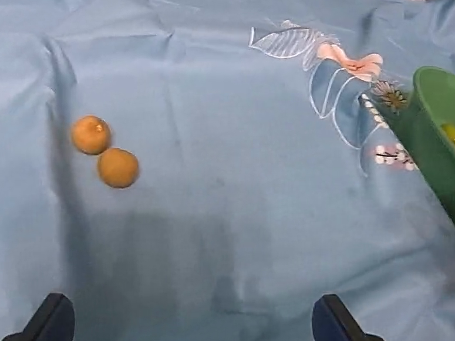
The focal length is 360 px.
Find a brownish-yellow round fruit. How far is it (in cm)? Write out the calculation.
Position in the image: (116, 163)
Opposite edges: (97, 168), (138, 168)
Size in pixels = 138 - 97 = 41 px
Physical size ≈ 2.6 cm
Depth = focal length · physical size / size in pixels = 360 · 2.6 / 41 = 22.8 cm
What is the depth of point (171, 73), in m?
0.310
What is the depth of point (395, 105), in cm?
37.1
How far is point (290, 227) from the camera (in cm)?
24.4
